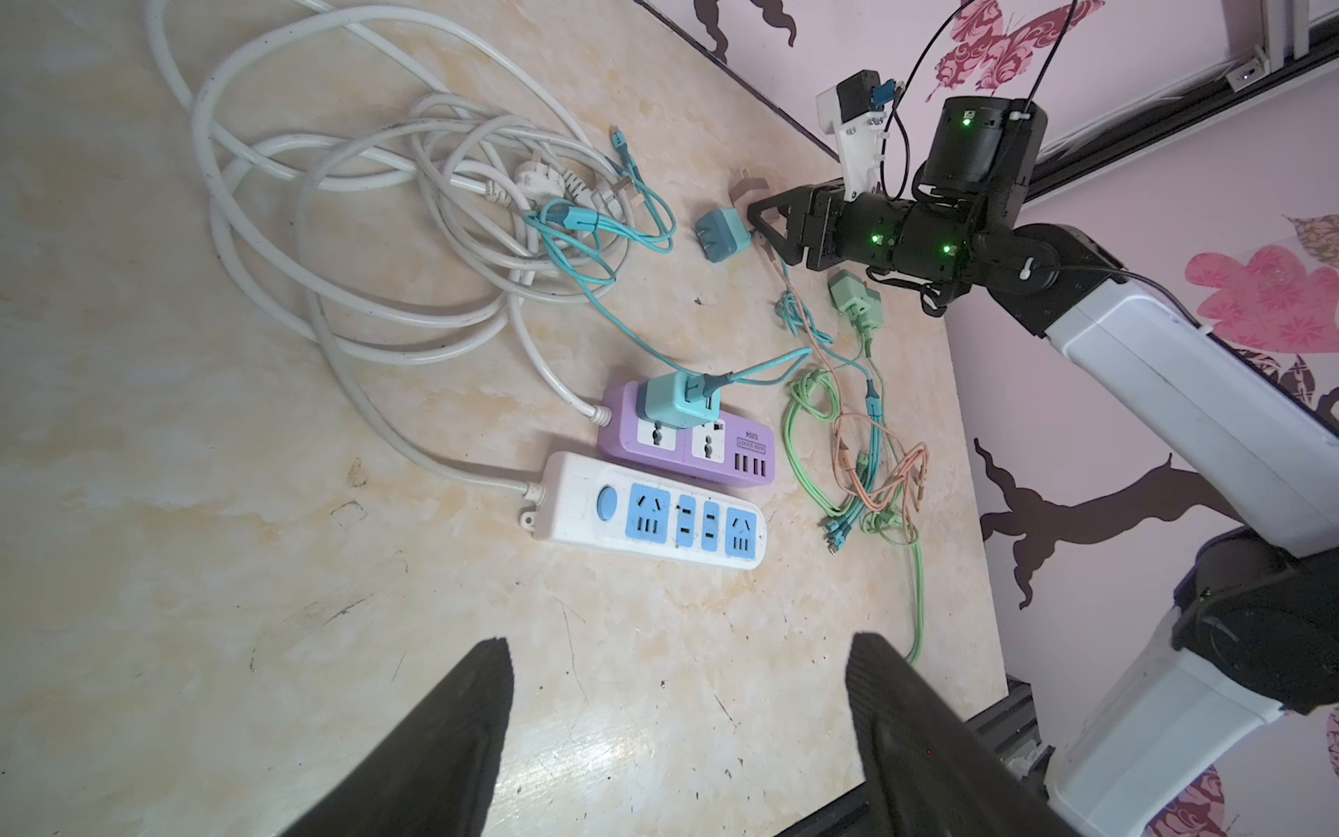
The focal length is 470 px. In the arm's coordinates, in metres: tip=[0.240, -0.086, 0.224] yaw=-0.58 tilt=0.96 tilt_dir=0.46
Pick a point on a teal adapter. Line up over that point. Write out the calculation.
Teal adapter: pixel (677, 405)
Where the gripper would land: (441, 604)
Offset right in the picture ≈ 0.109 m
Offset up in the picture ≈ 0.110 m
Picture right, in the arm's axes = (cos(yaw), sin(yaw)) = (cos(-0.58), sin(-0.58)) = (0.836, -0.548)
Picture up, in the arm's axes = (-sin(yaw), cos(yaw)) = (0.548, 0.836)
Move = offset right × picture right + offset up × picture up = 0.109 × (0.836, -0.548) + 0.110 × (0.548, 0.836) = (0.151, 0.032) m
Goal = tip + move = (0.240, -0.086) + (0.151, 0.032) = (0.391, -0.054) m
Length of the move = √(0.151² + 0.032²) = 0.154 m
Lined up already (within 0.02 m)? 0.154 ≥ 0.02, so no
